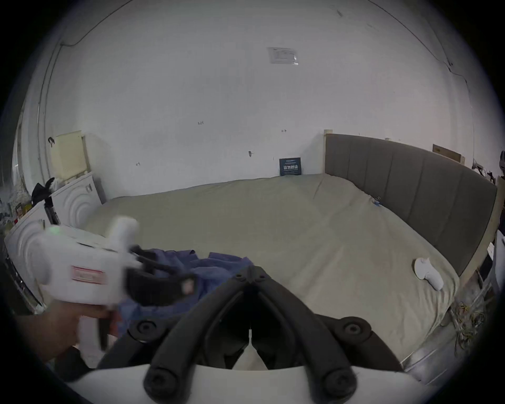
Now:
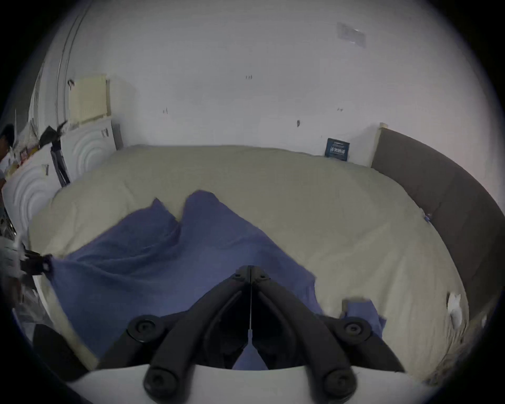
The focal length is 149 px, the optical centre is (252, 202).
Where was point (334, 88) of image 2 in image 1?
[274, 113]
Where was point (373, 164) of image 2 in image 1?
[325, 169]
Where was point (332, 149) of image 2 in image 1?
[285, 167]
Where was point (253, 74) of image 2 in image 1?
[204, 120]
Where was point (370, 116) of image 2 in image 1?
[313, 127]
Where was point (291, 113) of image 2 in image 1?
[242, 146]
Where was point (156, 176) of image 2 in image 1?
[140, 223]
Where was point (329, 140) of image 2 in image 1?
[281, 160]
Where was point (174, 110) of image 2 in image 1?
[145, 162]
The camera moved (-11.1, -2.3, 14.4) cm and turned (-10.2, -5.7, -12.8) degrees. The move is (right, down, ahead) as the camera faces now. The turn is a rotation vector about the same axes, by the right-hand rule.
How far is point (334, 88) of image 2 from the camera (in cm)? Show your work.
Same point in image 1: (274, 113)
Lens distortion: too large to triangulate
Depth by eye ≈ 67.7 cm
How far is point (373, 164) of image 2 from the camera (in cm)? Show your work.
Same point in image 1: (325, 169)
Lens distortion: too large to triangulate
Depth by eye ≈ 79.3 cm
